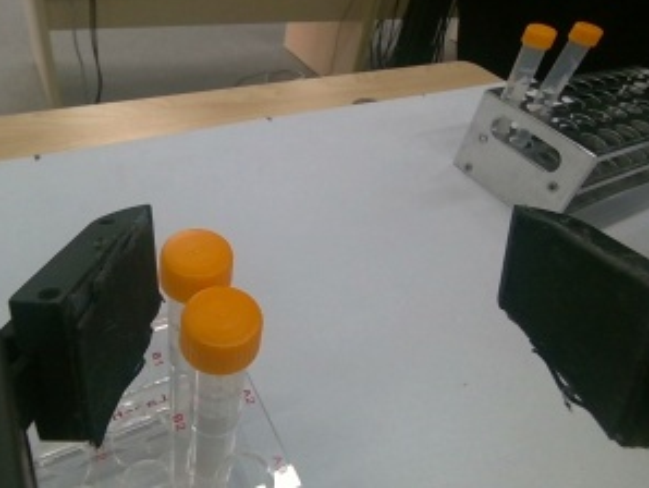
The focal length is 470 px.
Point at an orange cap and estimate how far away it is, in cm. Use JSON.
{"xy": [221, 319], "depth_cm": 11.9}
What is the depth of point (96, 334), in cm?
7.1
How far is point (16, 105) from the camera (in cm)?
164.0
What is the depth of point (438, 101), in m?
0.524
